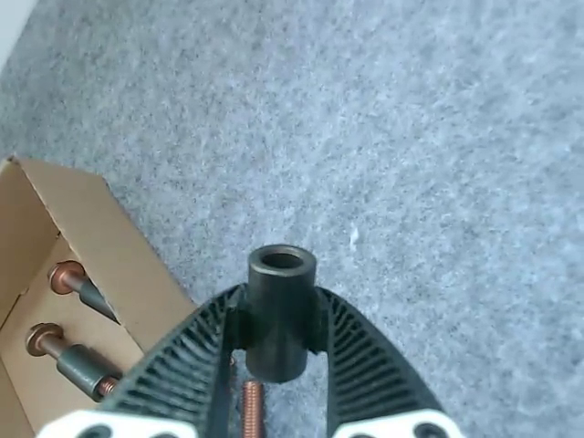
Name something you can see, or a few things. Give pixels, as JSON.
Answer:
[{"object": "black sleeve", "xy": [282, 269]}]

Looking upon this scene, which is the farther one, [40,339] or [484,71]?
[40,339]

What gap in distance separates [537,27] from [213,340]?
0.162 meters

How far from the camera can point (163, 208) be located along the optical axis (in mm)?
235

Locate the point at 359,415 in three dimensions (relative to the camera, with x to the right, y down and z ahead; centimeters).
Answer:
(1.1, 3.7, 7.8)

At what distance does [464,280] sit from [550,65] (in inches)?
3.42

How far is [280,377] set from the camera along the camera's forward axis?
0.394 feet

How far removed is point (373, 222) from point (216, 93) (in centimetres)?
11.5

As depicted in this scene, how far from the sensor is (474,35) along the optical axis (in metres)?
0.168

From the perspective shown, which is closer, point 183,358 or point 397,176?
point 183,358

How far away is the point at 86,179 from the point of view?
0.813ft

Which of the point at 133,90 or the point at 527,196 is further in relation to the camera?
the point at 133,90

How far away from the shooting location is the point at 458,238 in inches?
6.37

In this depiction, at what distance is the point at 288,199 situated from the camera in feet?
0.650

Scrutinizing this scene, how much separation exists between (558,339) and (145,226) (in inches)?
8.19

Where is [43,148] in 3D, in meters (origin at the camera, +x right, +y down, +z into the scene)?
(-0.184, -0.051, 0.293)

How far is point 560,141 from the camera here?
15.0 centimetres

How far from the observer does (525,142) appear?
155 mm
